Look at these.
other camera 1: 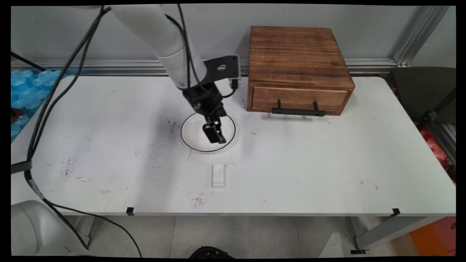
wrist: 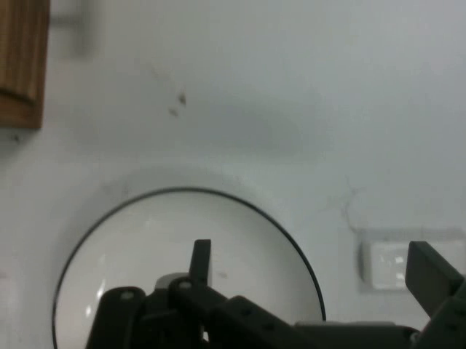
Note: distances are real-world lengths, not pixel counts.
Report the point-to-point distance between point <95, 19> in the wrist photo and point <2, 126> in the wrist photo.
10.9 cm.
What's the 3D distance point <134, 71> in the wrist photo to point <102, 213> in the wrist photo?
11.1 cm.
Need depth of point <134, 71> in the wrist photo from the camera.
33.8 cm.
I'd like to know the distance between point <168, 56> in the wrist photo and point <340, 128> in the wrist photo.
14.0 cm.
